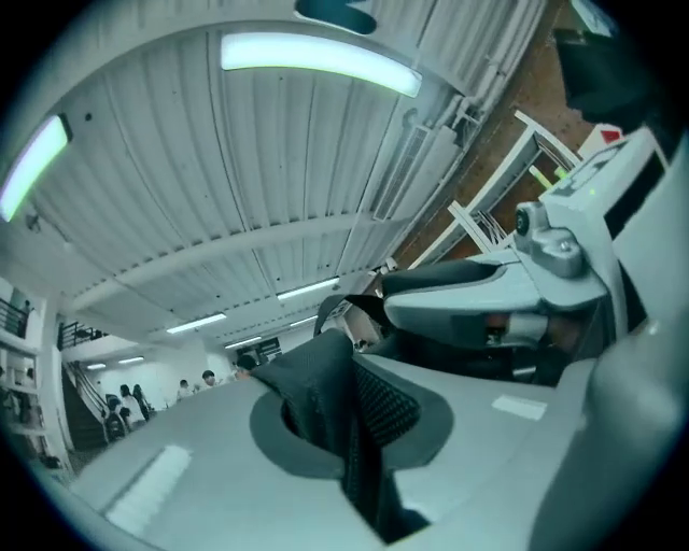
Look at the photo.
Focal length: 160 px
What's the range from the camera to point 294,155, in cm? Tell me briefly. The camera sees point 294,155 at a depth of 127.3 centimetres.
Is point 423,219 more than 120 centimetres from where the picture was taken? yep
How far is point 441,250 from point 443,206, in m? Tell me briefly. The distance separating point 441,250 and point 443,206 is roughly 0.645 metres.
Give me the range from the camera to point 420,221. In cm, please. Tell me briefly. From where the picture was taken, point 420,221 is about 247.1 centimetres away.
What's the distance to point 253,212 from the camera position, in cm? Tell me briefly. Looking through the camera, point 253,212 is about 161.7 centimetres away.
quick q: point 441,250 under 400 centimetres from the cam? yep
